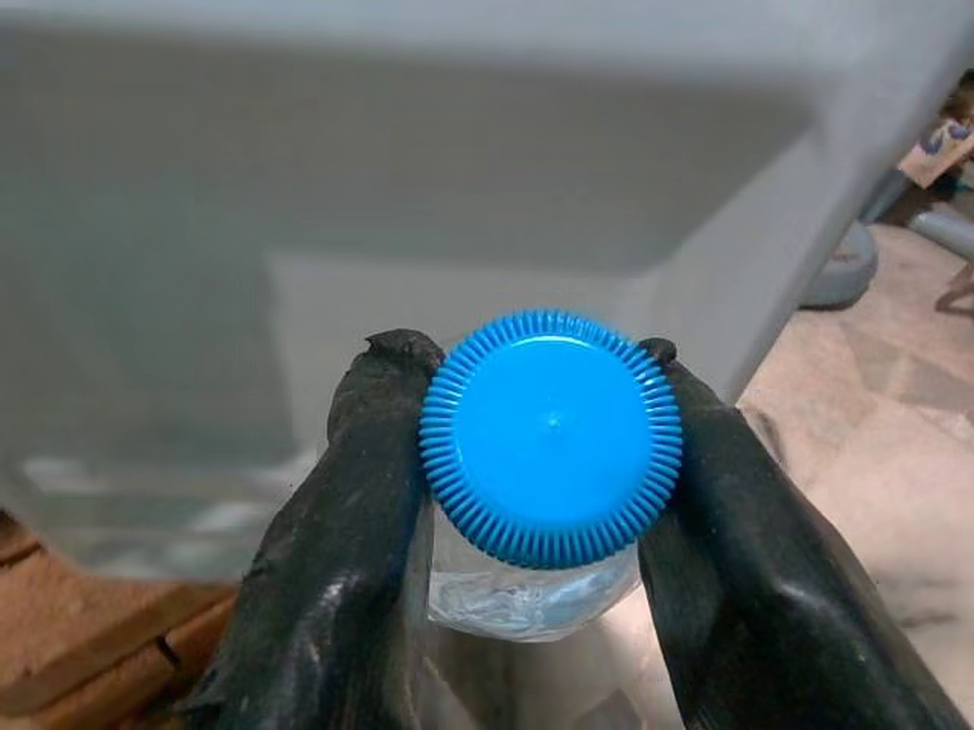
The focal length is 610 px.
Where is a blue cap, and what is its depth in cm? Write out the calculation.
Position in the image: (550, 426)
Opposite edges: (420, 439), (681, 439)
Span in pixels = 681 - 420 = 261 px
Physical span: about 3.1 cm
Distance from the camera = focal length * physical span / span in pixels = 610 * 3.1 / 261 = 7.2 cm
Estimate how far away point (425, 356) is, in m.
0.086
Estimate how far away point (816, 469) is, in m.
0.854
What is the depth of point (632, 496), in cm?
7.1
